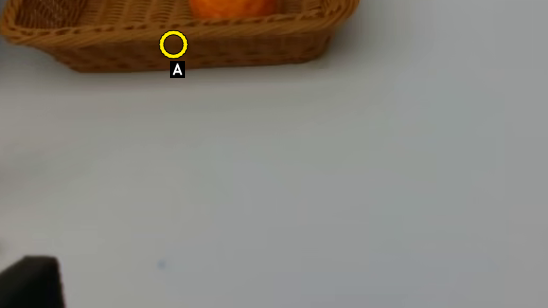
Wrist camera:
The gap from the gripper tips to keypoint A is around 0.440 metres.
